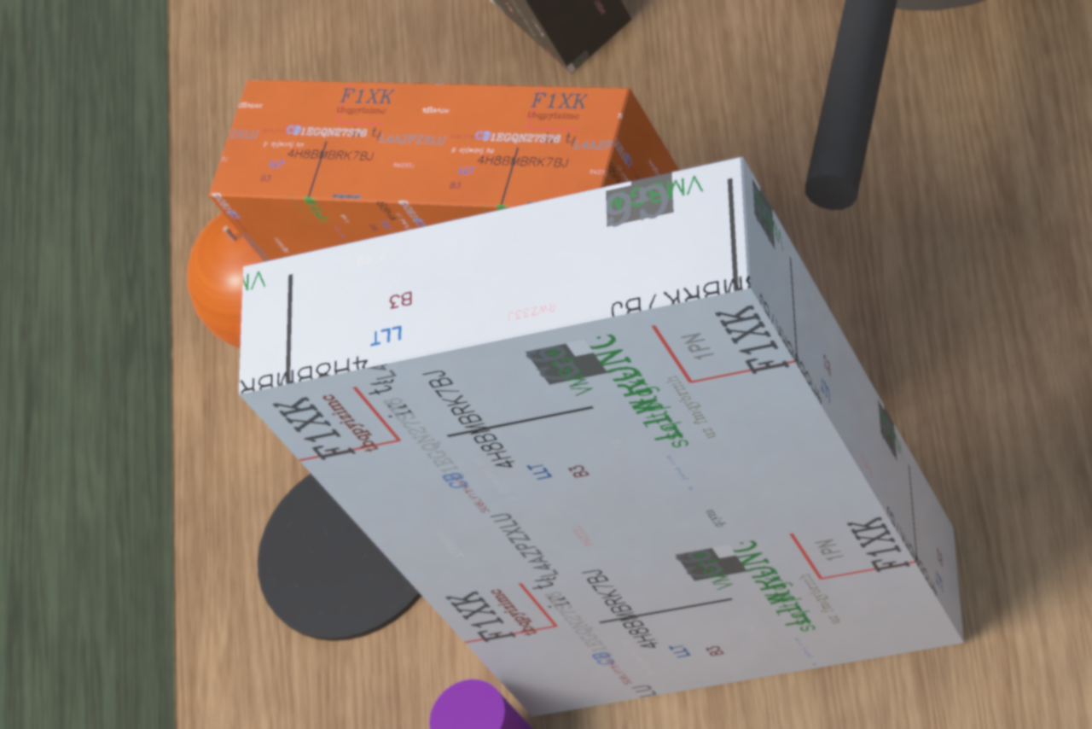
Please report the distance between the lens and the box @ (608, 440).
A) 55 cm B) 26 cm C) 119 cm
C)
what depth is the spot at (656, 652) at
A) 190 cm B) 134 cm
B)
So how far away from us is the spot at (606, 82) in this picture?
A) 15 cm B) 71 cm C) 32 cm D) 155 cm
D)
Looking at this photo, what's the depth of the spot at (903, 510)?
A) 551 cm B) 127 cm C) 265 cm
B)
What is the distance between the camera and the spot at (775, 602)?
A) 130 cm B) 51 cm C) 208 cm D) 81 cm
A)
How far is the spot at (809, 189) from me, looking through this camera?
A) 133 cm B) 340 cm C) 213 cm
A)
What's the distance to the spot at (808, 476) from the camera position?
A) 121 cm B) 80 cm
A)
